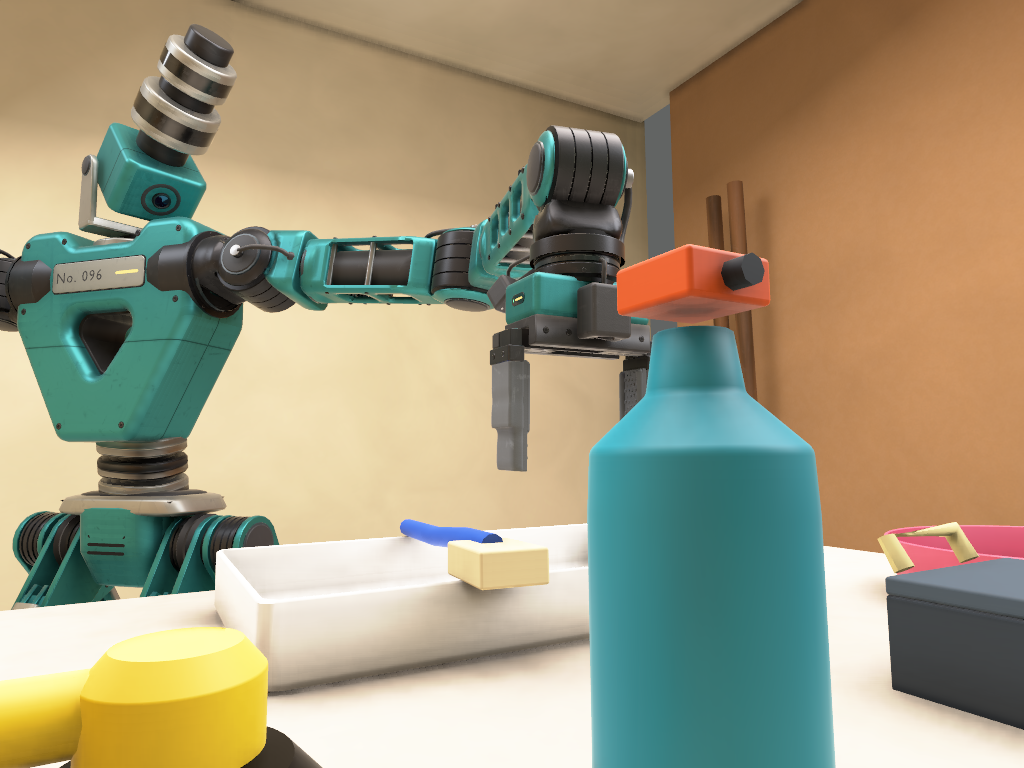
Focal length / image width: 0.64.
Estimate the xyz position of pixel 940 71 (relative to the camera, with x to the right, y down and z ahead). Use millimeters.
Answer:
(1097, -800, 1707)

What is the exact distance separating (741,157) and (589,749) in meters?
2.314

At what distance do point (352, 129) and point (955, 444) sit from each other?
1.985 m

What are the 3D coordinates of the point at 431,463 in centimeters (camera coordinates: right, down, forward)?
(-27.0, 26.7, 223.8)

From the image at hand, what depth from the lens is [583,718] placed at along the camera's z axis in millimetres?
327

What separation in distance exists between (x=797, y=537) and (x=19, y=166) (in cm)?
217.8

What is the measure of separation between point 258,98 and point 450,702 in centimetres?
216.0

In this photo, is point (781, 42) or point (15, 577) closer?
point (15, 577)

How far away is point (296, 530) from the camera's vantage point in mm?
2008

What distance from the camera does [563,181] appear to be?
467 millimetres

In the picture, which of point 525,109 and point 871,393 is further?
point 525,109

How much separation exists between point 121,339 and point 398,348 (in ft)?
4.088

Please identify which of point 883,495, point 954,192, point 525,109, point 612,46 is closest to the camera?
point 954,192

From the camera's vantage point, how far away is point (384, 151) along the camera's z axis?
7.423 ft

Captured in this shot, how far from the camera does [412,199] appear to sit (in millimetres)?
2296

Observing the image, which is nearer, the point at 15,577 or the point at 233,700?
the point at 233,700

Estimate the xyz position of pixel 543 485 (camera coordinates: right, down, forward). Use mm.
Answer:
(115, 372, 2442)

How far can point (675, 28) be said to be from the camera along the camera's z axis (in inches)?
87.21

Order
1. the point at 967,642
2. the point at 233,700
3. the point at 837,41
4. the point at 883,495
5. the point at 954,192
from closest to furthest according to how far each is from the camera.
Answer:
the point at 233,700, the point at 967,642, the point at 954,192, the point at 883,495, the point at 837,41

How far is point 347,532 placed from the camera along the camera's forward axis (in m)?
2.081

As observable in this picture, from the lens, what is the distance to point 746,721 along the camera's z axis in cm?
17.5

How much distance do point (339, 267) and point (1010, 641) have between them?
0.723 metres

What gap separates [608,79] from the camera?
2.515m
